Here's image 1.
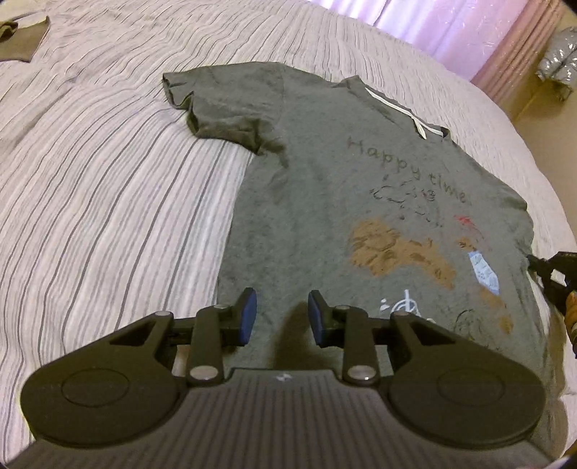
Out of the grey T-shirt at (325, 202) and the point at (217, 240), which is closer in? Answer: point at (217, 240)
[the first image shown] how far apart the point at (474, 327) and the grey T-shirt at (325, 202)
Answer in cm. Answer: 18.3
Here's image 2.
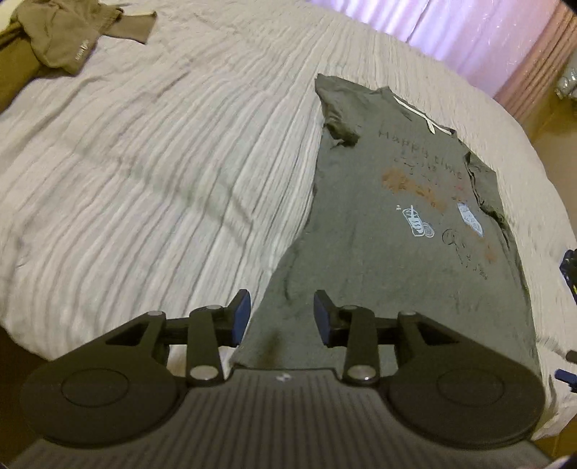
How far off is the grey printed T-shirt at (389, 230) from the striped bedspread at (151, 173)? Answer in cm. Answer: 27.0
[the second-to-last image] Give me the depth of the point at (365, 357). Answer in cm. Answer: 6.9
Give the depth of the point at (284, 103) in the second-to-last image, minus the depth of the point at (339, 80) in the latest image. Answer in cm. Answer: -19.8
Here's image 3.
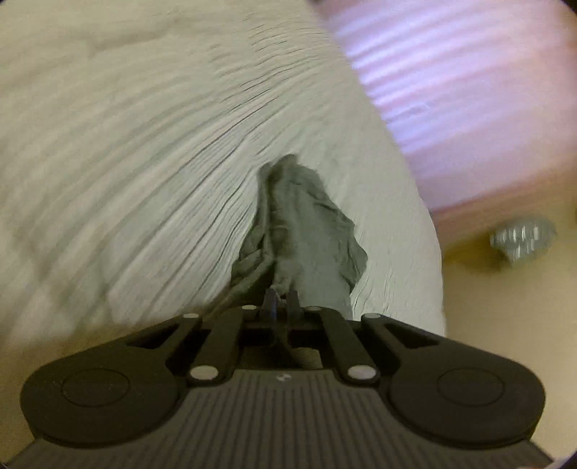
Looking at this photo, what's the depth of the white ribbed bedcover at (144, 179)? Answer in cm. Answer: 17.9
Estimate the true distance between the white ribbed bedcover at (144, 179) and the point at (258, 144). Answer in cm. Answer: 16.3
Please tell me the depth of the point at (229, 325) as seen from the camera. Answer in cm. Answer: 8.9
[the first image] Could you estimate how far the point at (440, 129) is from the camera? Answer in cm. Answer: 40.4
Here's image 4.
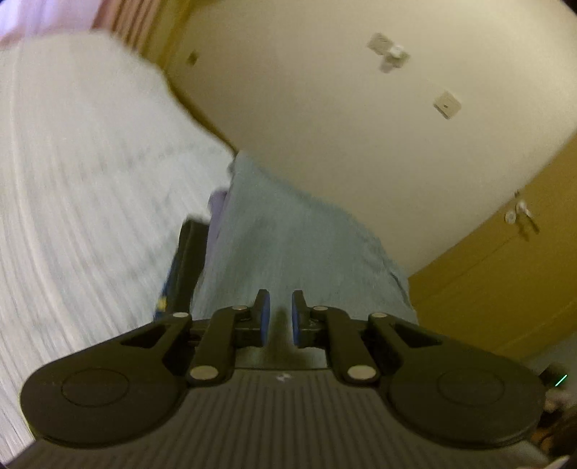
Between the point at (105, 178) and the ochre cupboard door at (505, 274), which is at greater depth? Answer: ochre cupboard door at (505, 274)
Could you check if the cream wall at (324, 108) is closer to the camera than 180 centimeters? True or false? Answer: True
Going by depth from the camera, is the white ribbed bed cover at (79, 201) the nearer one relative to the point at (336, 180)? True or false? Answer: True
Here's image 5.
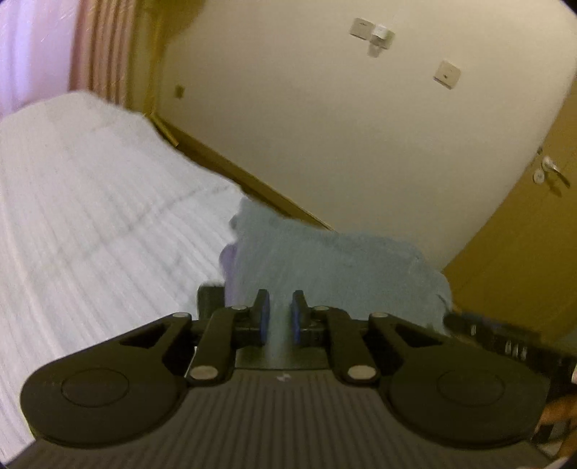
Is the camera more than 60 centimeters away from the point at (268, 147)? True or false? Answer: True
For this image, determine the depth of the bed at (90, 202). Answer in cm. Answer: 40.3
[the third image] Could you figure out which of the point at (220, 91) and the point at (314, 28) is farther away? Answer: point at (314, 28)
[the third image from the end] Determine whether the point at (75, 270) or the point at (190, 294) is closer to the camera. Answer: point at (75, 270)
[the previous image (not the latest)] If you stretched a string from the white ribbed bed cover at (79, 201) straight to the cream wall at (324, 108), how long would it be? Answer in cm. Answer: 114.0
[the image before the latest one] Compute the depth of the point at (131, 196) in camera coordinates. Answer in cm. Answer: 38.9
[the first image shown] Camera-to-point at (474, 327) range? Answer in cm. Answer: 20.0
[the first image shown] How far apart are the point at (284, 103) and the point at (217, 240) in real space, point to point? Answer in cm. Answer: 18.3
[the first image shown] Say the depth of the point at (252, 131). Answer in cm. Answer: 22.4
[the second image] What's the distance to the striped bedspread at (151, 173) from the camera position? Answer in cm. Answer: 24.9
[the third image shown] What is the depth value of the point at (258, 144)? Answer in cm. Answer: 30.8
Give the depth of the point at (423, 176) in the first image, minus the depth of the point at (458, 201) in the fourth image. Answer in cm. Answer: -73.7
